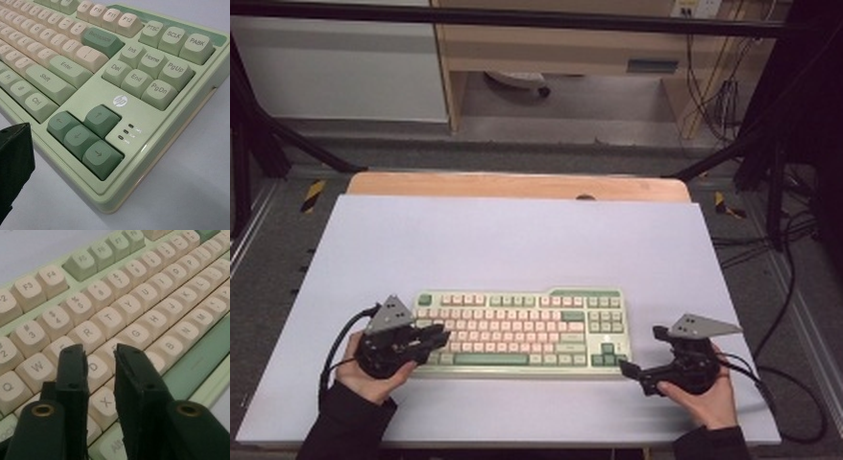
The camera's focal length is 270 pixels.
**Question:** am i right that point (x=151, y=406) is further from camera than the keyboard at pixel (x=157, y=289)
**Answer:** No.

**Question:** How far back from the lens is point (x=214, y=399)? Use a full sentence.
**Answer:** From the lens, point (x=214, y=399) is about 165 millimetres away.

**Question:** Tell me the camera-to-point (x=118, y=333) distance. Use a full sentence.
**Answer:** In this image, the depth of point (x=118, y=333) is roughly 167 millimetres.

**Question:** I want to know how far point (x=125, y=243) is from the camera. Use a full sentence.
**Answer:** In camera coordinates, point (x=125, y=243) has a depth of 205 millimetres.

